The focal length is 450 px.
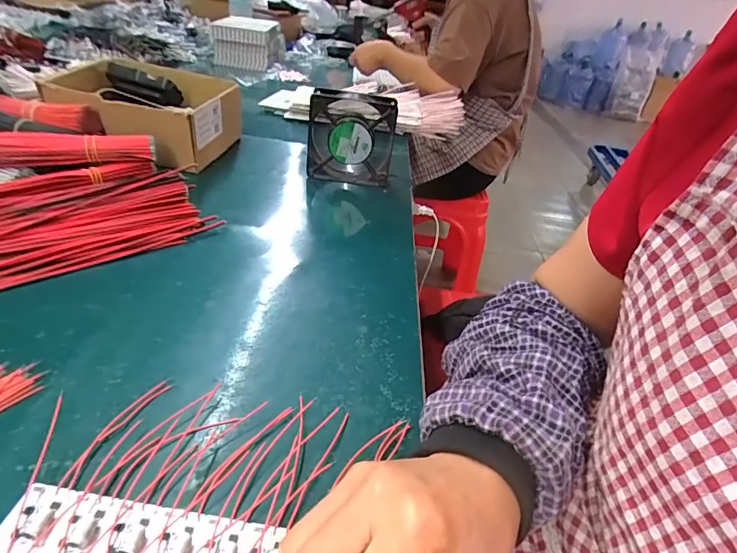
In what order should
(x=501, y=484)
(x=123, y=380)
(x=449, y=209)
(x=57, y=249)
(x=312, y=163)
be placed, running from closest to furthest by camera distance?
(x=501, y=484), (x=123, y=380), (x=57, y=249), (x=312, y=163), (x=449, y=209)

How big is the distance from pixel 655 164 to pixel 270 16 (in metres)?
1.51

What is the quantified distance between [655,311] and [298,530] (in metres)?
0.20

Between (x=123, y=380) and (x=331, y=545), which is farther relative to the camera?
(x=123, y=380)

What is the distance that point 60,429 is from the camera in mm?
295

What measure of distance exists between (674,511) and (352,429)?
19.1 centimetres

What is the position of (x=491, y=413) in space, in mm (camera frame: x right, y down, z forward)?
(70, 78, 257)

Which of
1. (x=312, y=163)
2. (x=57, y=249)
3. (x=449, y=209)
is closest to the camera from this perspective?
(x=57, y=249)

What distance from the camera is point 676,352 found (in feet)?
0.64

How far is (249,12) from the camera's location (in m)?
1.57

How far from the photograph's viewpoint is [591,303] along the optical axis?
0.35 metres

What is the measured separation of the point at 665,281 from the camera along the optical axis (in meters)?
0.21

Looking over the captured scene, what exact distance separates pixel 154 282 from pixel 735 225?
440 millimetres

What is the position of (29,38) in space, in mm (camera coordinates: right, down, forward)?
(-775, -544, 1034)

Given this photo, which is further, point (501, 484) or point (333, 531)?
point (501, 484)

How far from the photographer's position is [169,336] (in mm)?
381

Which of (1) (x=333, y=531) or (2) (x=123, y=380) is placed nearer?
(1) (x=333, y=531)

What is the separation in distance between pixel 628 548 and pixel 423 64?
1016 millimetres

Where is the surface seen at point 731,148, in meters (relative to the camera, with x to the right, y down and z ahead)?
(0.156, -0.055, 0.194)

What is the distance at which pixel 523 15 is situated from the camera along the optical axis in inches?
41.18

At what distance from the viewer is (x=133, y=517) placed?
0.25 meters

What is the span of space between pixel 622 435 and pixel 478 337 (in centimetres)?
14.6

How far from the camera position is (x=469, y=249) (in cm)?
138.9
